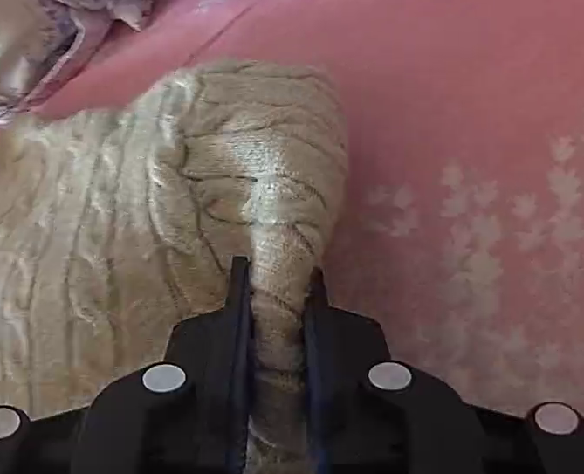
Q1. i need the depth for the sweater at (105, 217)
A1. Around 12.9 cm

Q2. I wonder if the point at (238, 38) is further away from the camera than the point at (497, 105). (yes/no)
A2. Yes

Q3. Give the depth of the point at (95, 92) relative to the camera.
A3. Around 23.1 cm

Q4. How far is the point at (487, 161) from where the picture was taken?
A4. Around 13.6 cm

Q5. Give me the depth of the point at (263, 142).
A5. Around 11.6 cm

